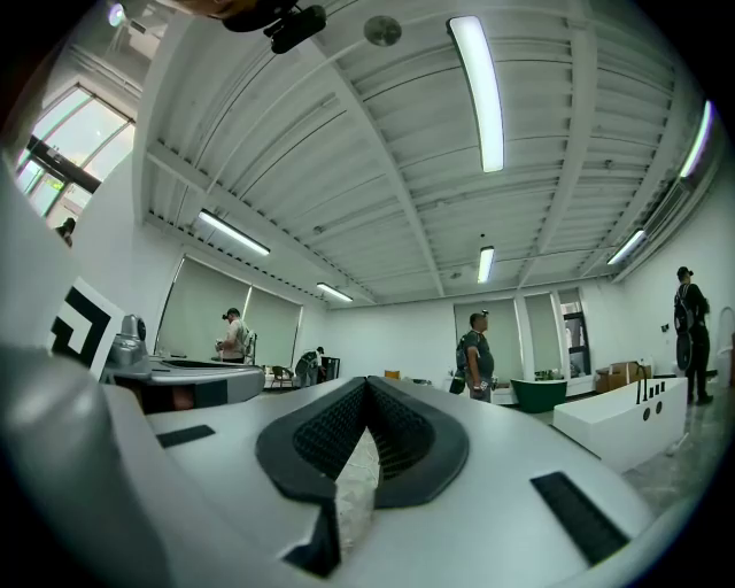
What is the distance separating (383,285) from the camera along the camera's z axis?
4.42m

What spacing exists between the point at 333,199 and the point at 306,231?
2.728 ft

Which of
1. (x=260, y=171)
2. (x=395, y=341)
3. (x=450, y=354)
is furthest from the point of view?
(x=395, y=341)

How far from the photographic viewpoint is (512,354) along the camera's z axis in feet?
10.77

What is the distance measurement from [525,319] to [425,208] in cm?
374.7

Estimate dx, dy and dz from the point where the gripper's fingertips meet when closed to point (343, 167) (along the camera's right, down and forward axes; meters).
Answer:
(-0.249, -1.343, 1.438)

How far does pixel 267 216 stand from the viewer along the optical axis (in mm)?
2219

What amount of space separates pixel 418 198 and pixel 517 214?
1.43 metres

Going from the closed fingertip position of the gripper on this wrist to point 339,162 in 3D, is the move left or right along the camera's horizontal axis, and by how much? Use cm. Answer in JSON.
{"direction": "left", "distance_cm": 29.0}

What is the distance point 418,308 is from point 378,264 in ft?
6.51

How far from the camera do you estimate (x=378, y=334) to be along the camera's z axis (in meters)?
4.92

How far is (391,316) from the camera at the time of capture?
496.2 cm

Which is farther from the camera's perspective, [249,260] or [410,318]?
[410,318]

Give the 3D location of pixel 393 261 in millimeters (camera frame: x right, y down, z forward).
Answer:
(470, -600, 3271)

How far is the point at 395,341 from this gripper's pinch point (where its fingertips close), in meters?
4.76

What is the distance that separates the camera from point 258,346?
12.918 feet

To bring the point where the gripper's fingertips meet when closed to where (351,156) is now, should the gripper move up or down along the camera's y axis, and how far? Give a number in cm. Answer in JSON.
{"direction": "up", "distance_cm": 138.1}

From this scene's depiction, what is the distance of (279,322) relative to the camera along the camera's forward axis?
14.902 ft

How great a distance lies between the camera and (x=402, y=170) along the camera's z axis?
5.113 feet

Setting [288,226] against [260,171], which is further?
[288,226]

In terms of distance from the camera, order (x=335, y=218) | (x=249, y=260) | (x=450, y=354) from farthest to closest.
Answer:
(x=450, y=354)
(x=249, y=260)
(x=335, y=218)

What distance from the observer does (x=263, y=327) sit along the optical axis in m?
4.12

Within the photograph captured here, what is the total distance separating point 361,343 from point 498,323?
3800 millimetres

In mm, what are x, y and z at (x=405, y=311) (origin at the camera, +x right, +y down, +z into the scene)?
(1048, 547, 4807)

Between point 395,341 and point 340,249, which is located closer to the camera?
point 340,249

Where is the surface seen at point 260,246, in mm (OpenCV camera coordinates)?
(-1666, -708, 2356)

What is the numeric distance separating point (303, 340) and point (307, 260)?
9.997 ft
